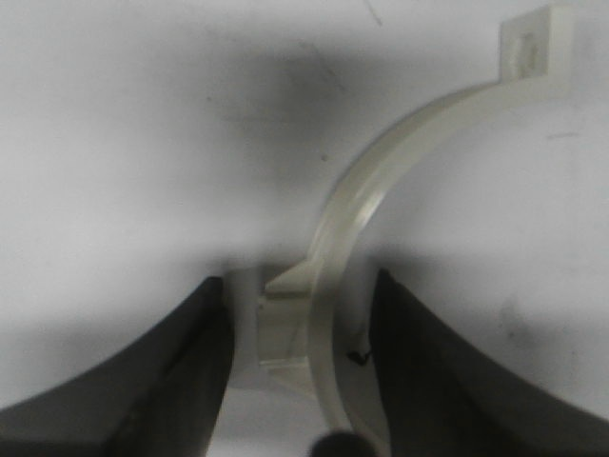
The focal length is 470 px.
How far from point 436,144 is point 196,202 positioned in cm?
6.2

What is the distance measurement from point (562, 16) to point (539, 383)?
0.10 m

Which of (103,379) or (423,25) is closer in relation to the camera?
(103,379)

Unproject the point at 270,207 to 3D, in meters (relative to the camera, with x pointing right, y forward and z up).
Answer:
(-0.009, 0.123, 0.000)

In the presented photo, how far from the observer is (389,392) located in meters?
0.11

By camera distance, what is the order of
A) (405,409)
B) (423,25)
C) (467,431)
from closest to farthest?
(467,431) < (405,409) < (423,25)

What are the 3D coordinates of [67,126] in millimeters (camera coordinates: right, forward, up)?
(-58, 115, 20)

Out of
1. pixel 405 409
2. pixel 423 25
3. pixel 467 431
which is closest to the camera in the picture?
pixel 467 431

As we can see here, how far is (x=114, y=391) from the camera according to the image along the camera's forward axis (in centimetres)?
7.0

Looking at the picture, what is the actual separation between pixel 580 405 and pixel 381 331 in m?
0.08

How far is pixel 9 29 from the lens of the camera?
11.0cm

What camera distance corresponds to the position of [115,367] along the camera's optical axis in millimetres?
78

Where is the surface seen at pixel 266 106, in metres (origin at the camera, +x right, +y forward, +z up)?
(-0.010, 0.119, 0.026)

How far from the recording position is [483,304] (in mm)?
134

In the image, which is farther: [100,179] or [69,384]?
[100,179]

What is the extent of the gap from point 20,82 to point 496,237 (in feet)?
0.42

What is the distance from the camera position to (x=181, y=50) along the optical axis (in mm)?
115

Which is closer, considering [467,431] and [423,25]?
[467,431]

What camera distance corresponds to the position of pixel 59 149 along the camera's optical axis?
0.379 ft

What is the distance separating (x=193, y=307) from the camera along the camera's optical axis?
0.10 m

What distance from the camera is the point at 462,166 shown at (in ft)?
0.42

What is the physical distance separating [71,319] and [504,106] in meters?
0.12

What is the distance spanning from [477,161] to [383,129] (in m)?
0.03
